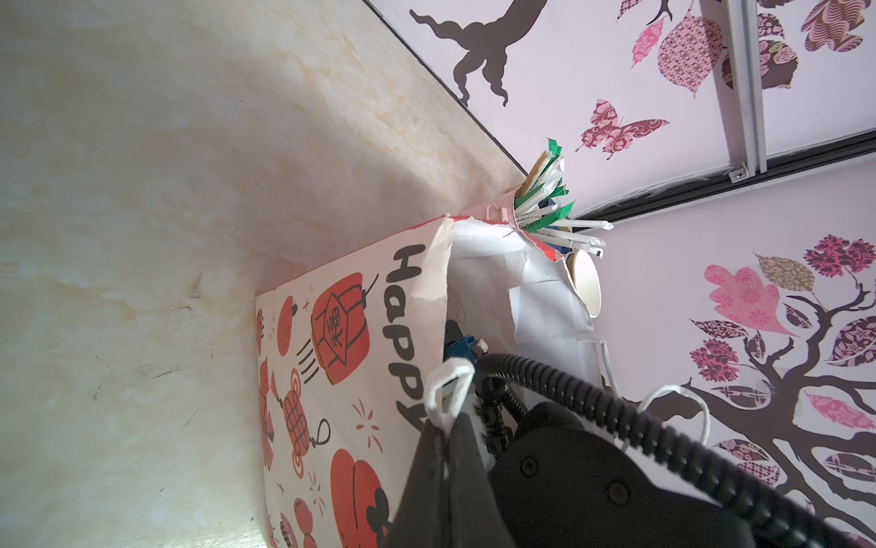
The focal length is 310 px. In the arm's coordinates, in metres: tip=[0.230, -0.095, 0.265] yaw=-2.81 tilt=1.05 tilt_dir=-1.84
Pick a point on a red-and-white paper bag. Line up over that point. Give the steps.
Red-and-white paper bag: pixel (341, 356)
Going straight down, the gripper lands at: (235, 397)
Gap right in the picture ≈ 0.001 m
Gap up in the picture ≈ 0.025 m
Picture right, in the arm's axes = (cos(yaw), sin(yaw)) = (cos(-2.81), sin(-2.81)) = (-0.946, -0.326)
Picture up, in the arm's axes = (-sin(yaw), cos(yaw)) = (0.326, -0.946)
Move = gap right * picture right + gap up * picture up = 0.001 * (-0.946, -0.326) + 0.025 * (0.326, -0.946) = (0.007, -0.024) m
New position = tip + move = (0.230, -0.095) + (0.007, -0.024) = (0.237, -0.119) m
Length of the move = sqrt(0.007^2 + (-0.024)^2) = 0.025 m
Already lined up (within 0.02 m)? 0.025 >= 0.02, so no
